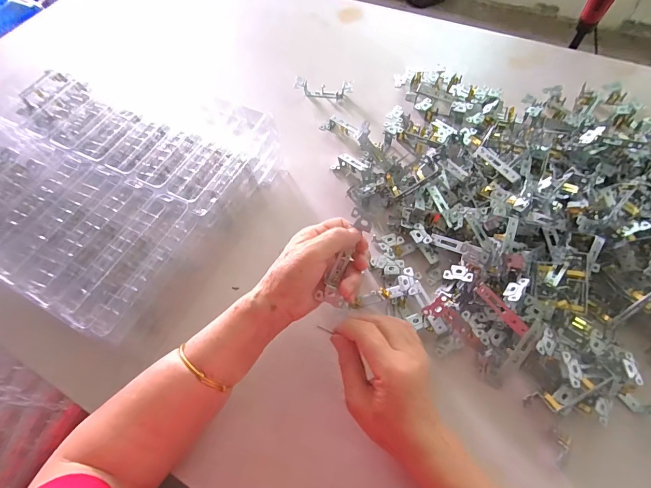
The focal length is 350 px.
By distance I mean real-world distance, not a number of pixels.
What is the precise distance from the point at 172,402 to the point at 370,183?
1.145 feet

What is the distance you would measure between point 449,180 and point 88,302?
0.485 m

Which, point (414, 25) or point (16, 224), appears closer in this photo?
point (16, 224)

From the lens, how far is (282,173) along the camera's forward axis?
0.556 metres

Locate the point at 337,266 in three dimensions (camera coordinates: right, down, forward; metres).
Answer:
(0.013, 0.025, 0.388)

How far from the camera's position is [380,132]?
588 mm

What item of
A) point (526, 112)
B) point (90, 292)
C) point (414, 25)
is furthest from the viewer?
point (414, 25)

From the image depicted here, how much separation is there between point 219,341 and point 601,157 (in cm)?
56.0

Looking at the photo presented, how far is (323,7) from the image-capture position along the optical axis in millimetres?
767

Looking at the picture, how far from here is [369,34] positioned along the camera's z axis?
2.404ft

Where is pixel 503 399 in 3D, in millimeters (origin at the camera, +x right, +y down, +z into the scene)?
(197, 172, 388)

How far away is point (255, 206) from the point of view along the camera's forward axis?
0.535 m

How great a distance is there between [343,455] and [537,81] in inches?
26.88

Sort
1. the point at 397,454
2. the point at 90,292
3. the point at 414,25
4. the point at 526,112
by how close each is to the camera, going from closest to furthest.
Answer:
the point at 397,454 → the point at 90,292 → the point at 526,112 → the point at 414,25

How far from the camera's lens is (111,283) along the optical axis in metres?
0.405

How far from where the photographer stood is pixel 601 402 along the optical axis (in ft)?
1.204

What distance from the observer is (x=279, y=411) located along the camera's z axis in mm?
430

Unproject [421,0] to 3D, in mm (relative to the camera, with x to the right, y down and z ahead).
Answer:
(597, -1512, 2179)

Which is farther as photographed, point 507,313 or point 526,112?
point 526,112

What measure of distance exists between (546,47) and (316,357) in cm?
73.7

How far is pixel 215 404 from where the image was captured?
1.184 feet

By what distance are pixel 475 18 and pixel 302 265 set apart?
261.8 centimetres
